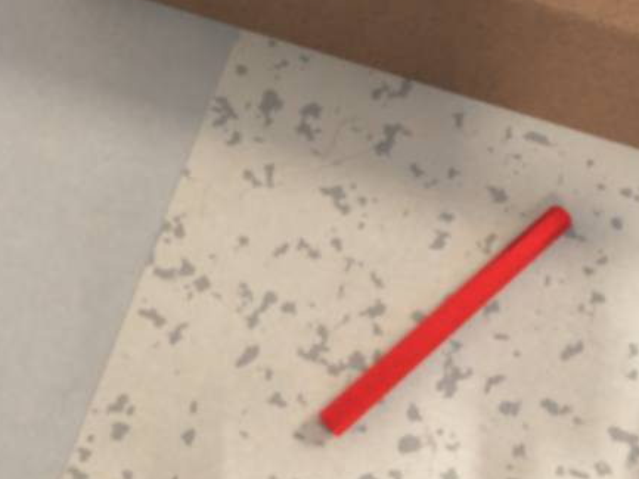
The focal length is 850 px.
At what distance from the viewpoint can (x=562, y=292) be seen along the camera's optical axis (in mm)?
181

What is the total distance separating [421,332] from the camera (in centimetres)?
17.2

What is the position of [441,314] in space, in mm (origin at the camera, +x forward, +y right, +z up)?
(173, 25, -16)

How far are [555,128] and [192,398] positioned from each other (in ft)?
0.333

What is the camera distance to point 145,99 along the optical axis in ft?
0.638

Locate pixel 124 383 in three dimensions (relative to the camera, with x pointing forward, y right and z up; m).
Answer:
(0.173, -0.039, -0.029)

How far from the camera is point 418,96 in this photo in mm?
196

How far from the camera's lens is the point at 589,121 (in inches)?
7.40

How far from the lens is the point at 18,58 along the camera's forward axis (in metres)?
0.197

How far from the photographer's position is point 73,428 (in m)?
0.170

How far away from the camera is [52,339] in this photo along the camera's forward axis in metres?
0.176

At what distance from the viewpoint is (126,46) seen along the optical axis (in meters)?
0.199

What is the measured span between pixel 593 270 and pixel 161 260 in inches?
3.70

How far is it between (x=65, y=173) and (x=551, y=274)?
108mm

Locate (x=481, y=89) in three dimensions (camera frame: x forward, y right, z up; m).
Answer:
(0.190, 0.037, 0.034)
